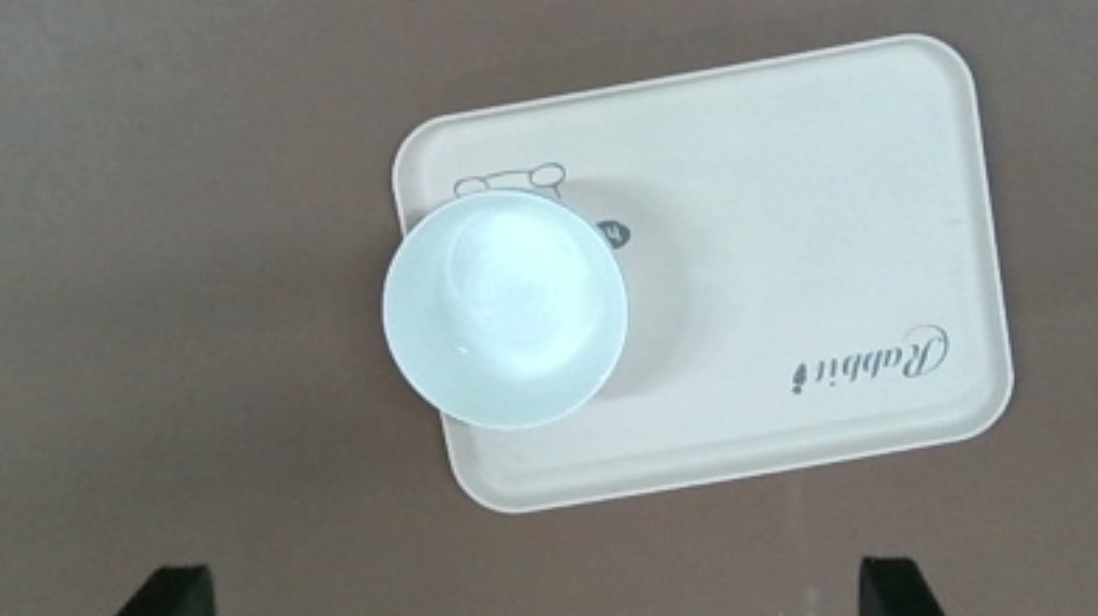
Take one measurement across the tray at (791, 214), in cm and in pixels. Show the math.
Actual size ≈ 21.9 cm
Edge pixels: (673, 76), (742, 473)
Apparent size = √((742 - 673)² + (473 - 76)²) = 403 px
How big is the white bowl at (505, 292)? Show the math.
Actual size ≈ 11.8 cm
Edge pixels: (385, 309), (626, 309)
Apparent size = 626 - 385 = 241 px
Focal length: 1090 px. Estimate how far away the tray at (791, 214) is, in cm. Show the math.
Distance from the camera = focal length × actual size / apparent size = 1090 × 21.9 / 403 = 59.2 cm
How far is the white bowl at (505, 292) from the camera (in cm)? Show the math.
Distance from the camera = focal length × actual size / apparent size = 1090 × 11.8 / 241 = 53.4 cm
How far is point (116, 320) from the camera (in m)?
0.589
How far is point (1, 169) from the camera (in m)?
0.579
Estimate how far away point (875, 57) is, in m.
0.561
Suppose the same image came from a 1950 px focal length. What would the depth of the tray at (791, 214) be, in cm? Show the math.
Distance from the camera = focal length × actual size / apparent size = 1950 × 21.9 / 403 = 106.0 cm
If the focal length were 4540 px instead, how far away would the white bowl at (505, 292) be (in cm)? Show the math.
Distance from the camera = focal length × actual size / apparent size = 4540 × 11.8 / 241 = 222.3 cm
